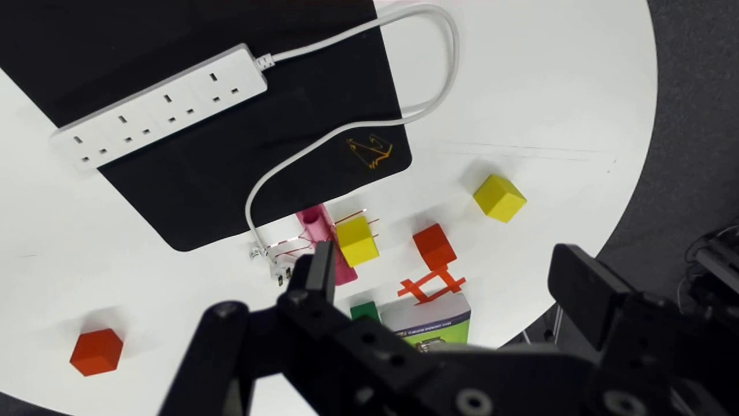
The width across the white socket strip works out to 5 centimeters.
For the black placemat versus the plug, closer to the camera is the black placemat.
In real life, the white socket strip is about 23 centimeters long.
